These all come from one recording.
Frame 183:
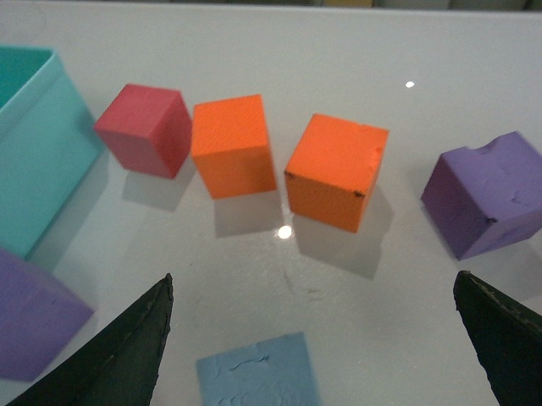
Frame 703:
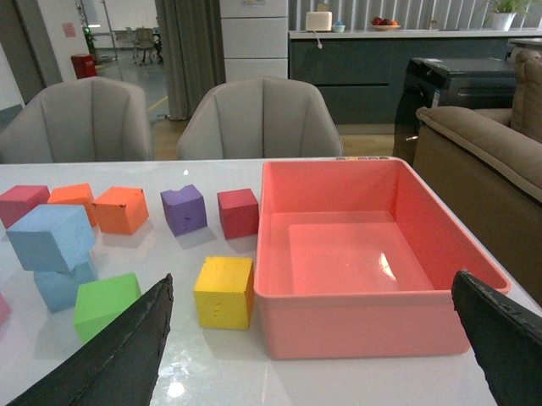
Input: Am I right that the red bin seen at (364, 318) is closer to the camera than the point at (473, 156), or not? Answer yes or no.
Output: yes
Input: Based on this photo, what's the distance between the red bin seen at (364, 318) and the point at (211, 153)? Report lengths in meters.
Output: 0.799
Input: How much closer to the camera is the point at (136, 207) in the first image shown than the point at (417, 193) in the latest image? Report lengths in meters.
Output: 0.196
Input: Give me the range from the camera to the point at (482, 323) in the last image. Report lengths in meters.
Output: 0.086
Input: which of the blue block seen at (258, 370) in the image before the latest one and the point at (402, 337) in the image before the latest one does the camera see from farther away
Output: point at (402, 337) in the image before the latest one
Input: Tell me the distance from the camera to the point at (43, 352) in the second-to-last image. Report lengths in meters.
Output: 0.243
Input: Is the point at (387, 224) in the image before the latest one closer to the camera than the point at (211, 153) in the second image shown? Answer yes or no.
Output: yes
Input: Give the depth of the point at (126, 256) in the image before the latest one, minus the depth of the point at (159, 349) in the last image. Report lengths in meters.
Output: 0.210
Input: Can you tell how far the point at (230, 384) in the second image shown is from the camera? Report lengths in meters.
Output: 0.351
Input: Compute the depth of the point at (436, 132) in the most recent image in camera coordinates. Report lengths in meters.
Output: 1.505
